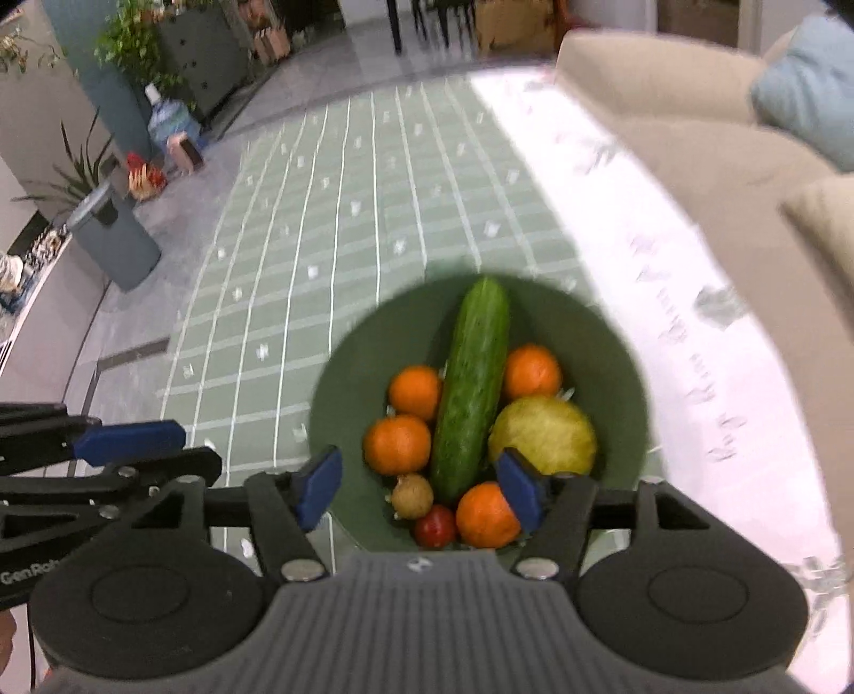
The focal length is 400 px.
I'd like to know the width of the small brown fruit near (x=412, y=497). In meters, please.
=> 0.026 m.
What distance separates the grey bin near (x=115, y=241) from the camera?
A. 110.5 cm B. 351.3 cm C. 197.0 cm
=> A. 110.5 cm
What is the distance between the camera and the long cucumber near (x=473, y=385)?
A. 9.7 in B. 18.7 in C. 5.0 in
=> A. 9.7 in
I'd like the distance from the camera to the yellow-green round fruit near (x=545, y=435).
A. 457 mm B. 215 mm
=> B. 215 mm
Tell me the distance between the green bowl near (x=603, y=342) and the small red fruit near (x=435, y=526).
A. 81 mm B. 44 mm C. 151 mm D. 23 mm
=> C. 151 mm
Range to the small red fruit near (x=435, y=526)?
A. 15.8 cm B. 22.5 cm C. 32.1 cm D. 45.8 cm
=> B. 22.5 cm
